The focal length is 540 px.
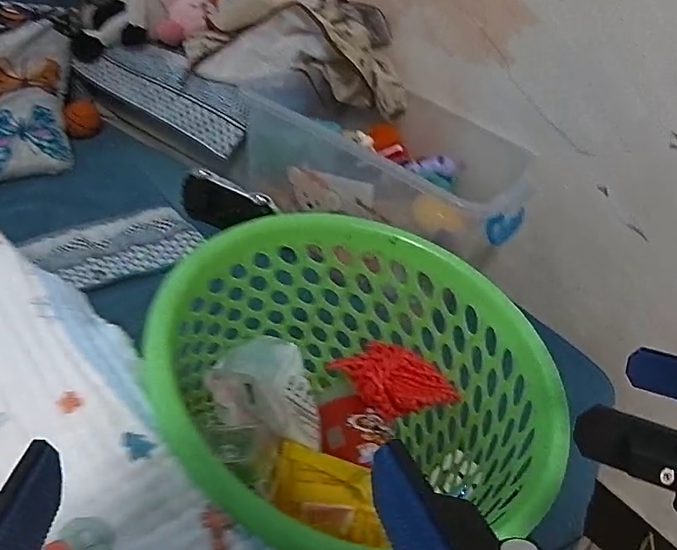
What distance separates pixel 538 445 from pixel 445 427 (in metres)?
0.122

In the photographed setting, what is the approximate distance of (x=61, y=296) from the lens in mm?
295

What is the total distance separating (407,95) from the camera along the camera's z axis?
0.936 m

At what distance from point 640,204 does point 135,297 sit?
80.2cm

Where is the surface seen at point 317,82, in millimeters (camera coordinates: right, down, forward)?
(-26, -344, 919)

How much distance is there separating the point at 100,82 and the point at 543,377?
1102mm

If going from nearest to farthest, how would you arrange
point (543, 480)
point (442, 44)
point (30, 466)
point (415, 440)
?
point (30, 466) → point (543, 480) → point (415, 440) → point (442, 44)

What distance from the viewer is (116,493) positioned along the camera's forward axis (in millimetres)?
207

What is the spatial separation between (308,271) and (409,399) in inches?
4.93

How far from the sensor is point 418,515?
92 mm

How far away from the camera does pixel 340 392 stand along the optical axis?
1.451ft

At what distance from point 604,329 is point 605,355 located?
0.051 m

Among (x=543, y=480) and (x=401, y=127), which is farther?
(x=401, y=127)

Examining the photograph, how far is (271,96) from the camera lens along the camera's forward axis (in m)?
0.835

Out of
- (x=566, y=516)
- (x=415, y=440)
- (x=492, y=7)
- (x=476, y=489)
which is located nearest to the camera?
(x=476, y=489)

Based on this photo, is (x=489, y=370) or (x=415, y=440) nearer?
(x=489, y=370)

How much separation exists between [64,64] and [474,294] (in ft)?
3.497

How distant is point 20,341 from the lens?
253mm

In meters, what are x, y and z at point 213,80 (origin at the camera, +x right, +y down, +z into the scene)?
(-0.220, -0.369, 0.942)

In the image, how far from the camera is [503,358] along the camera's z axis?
0.380 metres

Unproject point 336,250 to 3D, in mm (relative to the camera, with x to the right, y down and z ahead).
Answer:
(-1, -19, 412)

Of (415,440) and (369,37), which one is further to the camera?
(369,37)

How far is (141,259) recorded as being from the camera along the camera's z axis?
2.538 feet
